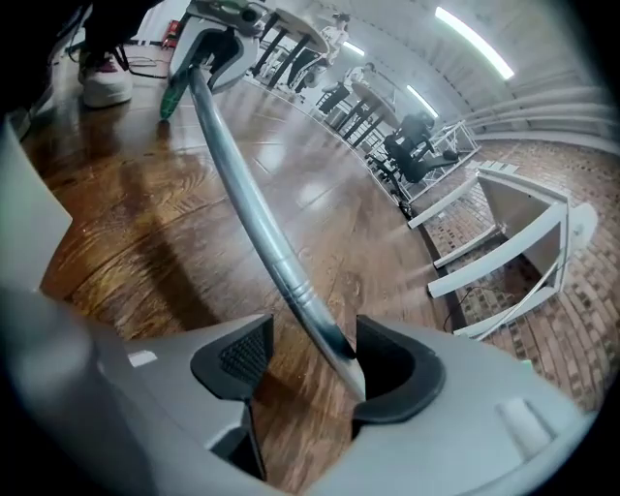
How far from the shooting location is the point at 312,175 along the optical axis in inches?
12.91

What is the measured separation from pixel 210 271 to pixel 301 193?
0.654ft

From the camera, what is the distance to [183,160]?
0.129m

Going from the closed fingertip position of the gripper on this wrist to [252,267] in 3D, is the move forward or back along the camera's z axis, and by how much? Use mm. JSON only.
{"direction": "forward", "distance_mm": 20}

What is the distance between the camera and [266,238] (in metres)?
0.080

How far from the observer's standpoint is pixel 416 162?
1.468 m

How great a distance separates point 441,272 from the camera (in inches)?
41.96

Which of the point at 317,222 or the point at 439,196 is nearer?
the point at 317,222

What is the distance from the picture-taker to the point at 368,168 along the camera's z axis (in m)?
1.501

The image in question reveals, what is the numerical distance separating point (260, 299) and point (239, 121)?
0.387 metres

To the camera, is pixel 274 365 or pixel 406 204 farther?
pixel 406 204

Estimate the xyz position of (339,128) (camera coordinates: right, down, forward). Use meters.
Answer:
(0.437, -1.736, 1.816)

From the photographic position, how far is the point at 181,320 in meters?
0.073

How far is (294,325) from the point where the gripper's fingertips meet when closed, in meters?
0.026

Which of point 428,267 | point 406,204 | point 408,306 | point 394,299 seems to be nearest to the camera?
point 394,299

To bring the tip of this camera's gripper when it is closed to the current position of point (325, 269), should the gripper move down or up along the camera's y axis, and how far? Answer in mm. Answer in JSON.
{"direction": "up", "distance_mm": 21}

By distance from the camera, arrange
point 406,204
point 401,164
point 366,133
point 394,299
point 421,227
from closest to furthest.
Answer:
point 394,299
point 406,204
point 401,164
point 421,227
point 366,133

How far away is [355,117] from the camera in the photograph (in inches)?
73.95

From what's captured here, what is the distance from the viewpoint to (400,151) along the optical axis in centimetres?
146.0

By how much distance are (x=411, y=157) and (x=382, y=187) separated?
809 mm

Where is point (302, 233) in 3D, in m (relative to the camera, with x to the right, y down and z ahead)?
(-0.010, -0.015, 0.197)

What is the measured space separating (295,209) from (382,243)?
0.958 feet

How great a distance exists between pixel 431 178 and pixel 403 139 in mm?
1150

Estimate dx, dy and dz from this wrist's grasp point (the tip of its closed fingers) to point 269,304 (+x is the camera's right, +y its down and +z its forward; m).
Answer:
(-0.028, -0.001, 0.012)

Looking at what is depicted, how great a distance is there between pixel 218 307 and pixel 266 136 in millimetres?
378

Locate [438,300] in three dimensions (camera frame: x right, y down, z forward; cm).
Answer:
(69.5, 30.4, 61.4)

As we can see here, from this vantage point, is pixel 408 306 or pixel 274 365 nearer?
pixel 274 365
